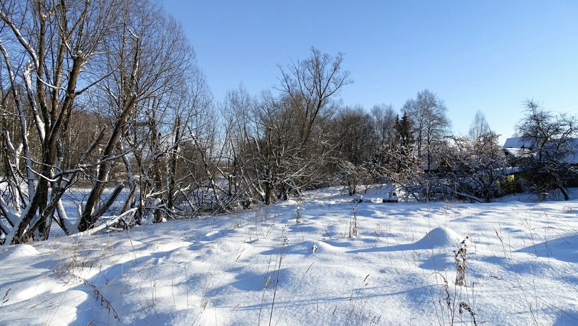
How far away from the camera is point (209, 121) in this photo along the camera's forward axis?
1035 centimetres

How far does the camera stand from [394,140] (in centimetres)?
3662

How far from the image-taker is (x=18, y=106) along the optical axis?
5.67 metres

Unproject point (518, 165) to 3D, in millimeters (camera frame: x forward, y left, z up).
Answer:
(12516, -9883, -94)

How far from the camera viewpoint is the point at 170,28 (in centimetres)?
734

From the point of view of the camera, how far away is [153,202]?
8664 mm

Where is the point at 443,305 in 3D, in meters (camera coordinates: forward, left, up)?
(1.98, -1.06, -0.98)

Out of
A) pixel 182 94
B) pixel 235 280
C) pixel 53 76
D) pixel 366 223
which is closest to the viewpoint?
pixel 235 280

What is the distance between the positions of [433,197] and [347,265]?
915 cm

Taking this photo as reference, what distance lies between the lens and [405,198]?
38.3 ft

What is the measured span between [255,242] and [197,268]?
117 centimetres

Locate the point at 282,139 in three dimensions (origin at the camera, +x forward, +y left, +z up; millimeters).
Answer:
(12727, 306, 1025)

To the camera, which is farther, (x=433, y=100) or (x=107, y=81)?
(x=433, y=100)

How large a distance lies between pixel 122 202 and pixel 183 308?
32.2 ft

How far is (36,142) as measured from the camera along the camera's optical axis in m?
8.00

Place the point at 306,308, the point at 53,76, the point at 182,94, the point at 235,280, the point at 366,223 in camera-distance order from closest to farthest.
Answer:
1. the point at 306,308
2. the point at 235,280
3. the point at 366,223
4. the point at 53,76
5. the point at 182,94

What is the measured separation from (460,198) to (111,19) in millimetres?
12311

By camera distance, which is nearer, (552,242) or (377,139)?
(552,242)

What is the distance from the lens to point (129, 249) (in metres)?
4.04

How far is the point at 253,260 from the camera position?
10.4 feet

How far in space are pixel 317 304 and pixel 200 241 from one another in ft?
9.27

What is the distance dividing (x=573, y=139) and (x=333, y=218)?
1429 centimetres

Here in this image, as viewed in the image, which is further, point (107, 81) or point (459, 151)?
point (459, 151)
